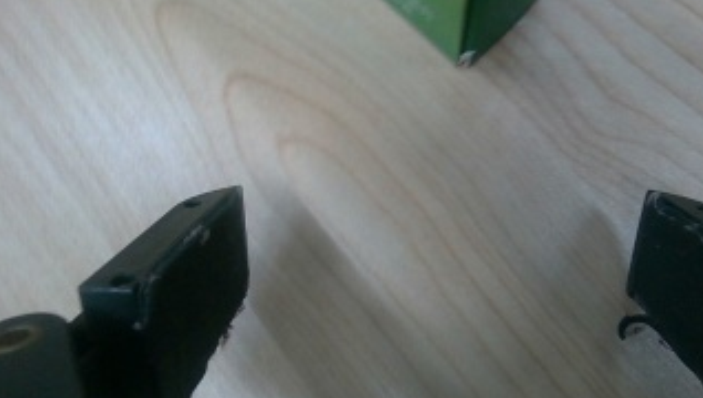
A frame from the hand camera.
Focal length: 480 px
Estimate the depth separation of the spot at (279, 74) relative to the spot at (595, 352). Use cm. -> 2.2 cm
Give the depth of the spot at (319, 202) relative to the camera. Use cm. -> 11.3 cm
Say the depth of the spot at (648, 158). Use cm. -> 10.4 cm
